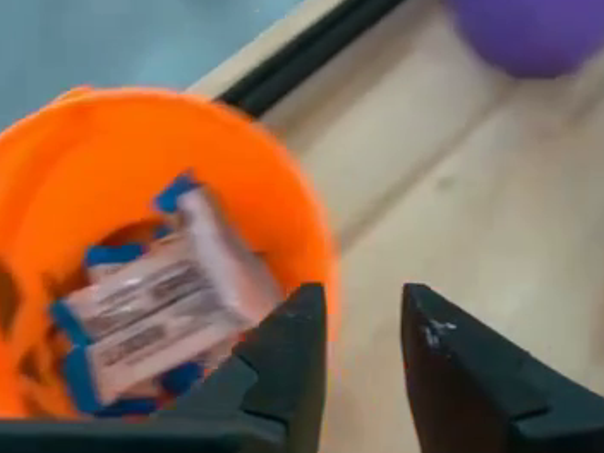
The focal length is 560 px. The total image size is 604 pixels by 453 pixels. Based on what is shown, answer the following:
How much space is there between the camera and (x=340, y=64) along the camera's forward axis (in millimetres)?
353

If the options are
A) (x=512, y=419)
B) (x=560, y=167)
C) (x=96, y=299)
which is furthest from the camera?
(x=560, y=167)

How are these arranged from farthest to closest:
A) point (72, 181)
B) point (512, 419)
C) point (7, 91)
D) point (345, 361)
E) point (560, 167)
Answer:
point (7, 91), point (560, 167), point (345, 361), point (72, 181), point (512, 419)

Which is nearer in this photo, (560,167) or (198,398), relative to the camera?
(198,398)

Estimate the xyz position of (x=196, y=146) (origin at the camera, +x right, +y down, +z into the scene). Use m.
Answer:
(-0.044, -0.034, 0.235)

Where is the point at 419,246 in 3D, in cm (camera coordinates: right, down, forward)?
(6.8, 1.1, 31.8)

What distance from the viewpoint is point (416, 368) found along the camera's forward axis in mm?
88

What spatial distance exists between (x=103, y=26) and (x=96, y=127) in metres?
1.278

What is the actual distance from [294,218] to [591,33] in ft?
0.682

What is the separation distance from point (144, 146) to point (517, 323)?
8.54 inches

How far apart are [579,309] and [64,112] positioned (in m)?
0.280

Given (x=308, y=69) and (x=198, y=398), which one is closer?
(x=198, y=398)

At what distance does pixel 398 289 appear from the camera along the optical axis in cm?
31.0

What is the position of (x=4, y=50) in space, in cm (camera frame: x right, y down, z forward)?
(-70.6, -41.8, 132.4)

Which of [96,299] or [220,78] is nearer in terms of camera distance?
[96,299]

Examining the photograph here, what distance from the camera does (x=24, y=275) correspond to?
0.250 meters

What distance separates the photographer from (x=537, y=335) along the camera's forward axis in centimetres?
30.4

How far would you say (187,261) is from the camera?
0.895 ft

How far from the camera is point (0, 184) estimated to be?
8.52 inches

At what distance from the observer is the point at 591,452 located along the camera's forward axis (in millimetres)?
44

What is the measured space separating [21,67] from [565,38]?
131.6 centimetres

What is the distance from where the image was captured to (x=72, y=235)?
10.74 inches

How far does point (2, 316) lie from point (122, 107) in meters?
0.102
